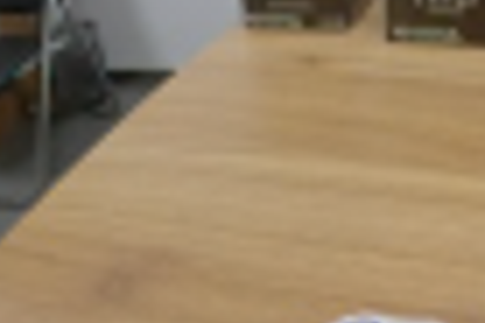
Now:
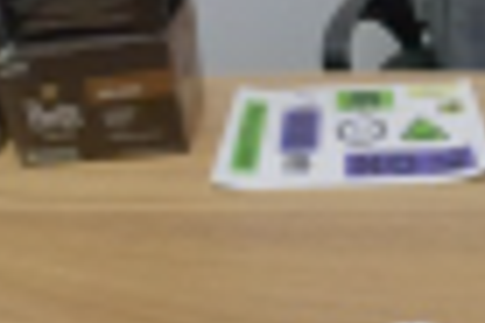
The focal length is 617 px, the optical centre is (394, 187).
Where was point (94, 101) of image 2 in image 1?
out of view
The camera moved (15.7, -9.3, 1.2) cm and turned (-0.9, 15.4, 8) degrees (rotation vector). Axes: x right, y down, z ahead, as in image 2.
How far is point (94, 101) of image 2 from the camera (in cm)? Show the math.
In image 1: out of view, so can't triangulate
Estimated depth ≈ 41.3 cm
